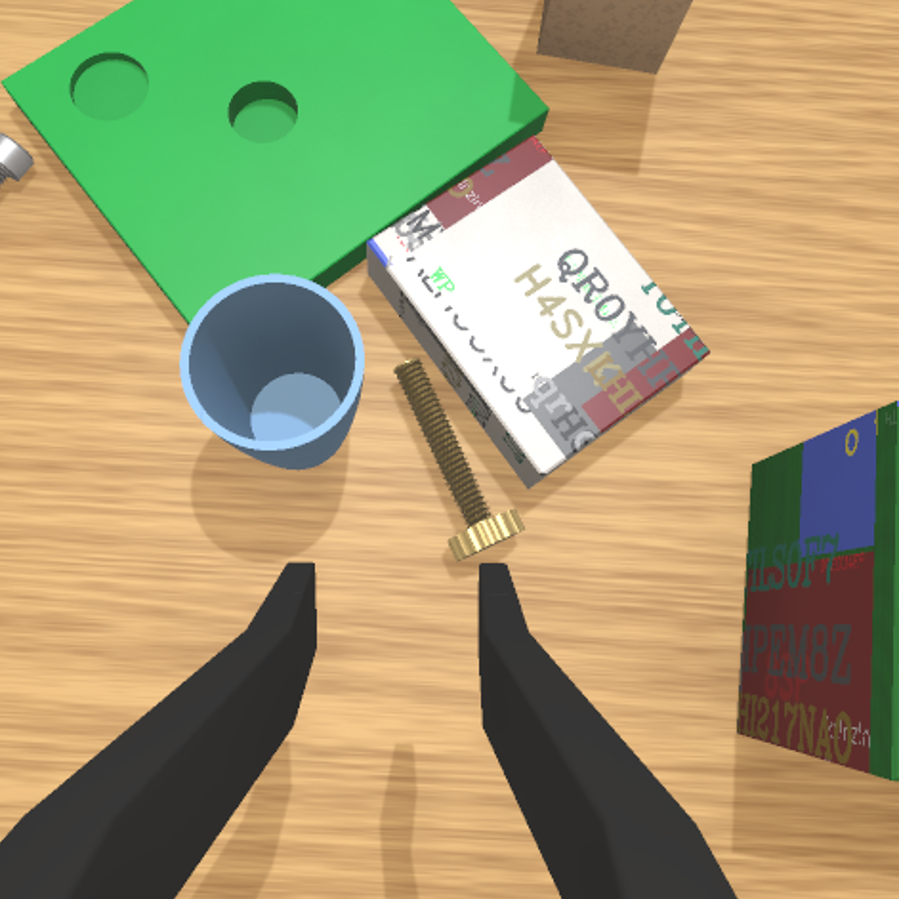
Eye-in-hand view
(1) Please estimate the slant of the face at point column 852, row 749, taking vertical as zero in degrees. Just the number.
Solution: 0
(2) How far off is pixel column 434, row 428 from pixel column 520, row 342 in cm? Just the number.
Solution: 3.9
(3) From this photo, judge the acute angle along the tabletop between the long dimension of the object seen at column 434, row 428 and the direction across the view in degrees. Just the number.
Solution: 65
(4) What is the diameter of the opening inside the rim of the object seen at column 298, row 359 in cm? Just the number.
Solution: 4.3
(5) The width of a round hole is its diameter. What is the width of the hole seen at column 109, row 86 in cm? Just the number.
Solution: 2.7
